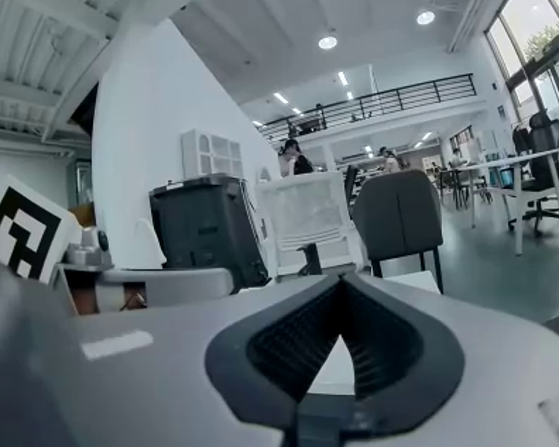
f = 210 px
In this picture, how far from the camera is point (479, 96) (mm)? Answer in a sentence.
Looking through the camera, point (479, 96) is about 3258 mm away.
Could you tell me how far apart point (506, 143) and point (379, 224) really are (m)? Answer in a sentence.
Between point (506, 143) and point (379, 224), the distance is 5.486 m.
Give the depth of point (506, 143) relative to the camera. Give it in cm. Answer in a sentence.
The range from the camera to point (506, 143) is 290.2 cm.
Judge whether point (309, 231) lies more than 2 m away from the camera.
No.
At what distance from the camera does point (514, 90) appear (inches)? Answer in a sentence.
From the viewpoint of this photo, point (514, 90) is 86.2 in away.
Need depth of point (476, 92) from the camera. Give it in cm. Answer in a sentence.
The estimated depth of point (476, 92) from the camera is 337.1 cm.
